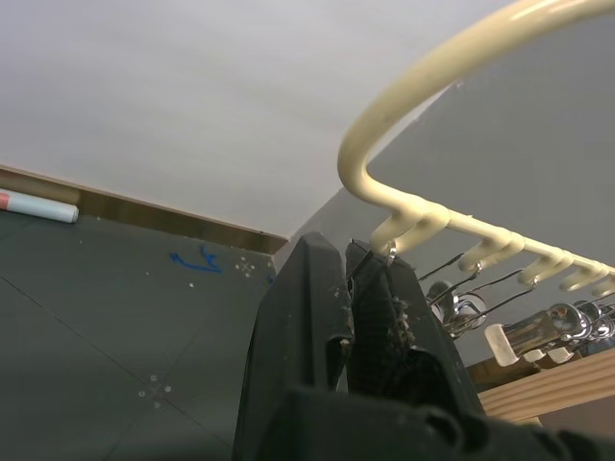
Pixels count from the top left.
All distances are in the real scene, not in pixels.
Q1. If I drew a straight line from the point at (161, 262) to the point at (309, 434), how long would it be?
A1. About 97.3cm apart.

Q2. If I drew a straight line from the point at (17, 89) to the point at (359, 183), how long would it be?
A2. About 81.2cm apart.

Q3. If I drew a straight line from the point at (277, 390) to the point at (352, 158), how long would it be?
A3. About 4.3cm apart.

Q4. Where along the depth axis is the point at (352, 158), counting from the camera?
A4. 7.0cm.

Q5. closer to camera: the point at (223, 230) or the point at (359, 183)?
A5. The point at (359, 183) is closer to the camera.

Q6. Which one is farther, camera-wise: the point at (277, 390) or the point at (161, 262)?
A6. It would be the point at (161, 262).

